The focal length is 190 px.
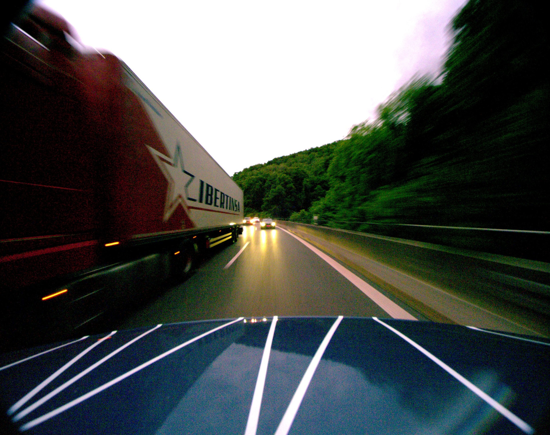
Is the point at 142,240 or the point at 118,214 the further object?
the point at 142,240

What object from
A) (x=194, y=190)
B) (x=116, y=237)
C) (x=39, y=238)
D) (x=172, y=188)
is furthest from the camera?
(x=194, y=190)

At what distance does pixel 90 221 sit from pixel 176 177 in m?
2.46

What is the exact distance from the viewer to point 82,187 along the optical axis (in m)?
2.31

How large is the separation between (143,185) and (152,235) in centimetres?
93

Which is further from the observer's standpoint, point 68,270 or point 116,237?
point 116,237

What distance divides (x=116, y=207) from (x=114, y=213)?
10 centimetres

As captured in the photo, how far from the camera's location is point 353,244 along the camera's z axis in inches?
276

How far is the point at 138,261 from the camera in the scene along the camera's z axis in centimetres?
352

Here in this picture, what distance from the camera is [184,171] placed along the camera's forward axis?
504 centimetres

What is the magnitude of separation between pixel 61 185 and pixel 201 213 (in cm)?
404

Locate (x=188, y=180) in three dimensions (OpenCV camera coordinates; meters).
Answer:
(-2.37, -1.07, 5.26)

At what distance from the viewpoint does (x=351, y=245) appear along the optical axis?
7.17m

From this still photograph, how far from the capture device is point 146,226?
3.45 m

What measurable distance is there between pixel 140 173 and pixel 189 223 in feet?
7.05

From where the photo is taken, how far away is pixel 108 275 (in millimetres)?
2806

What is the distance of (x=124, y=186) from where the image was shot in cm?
294

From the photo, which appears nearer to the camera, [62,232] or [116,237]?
[62,232]

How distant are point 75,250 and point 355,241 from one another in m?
6.88

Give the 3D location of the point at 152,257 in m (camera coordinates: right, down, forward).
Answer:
(-2.56, 0.79, 3.99)

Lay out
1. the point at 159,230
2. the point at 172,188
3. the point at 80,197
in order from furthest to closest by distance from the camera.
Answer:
the point at 172,188 → the point at 159,230 → the point at 80,197

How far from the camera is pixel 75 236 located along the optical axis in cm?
221

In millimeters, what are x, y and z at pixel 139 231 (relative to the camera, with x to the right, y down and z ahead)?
(-2301, 193, 3255)
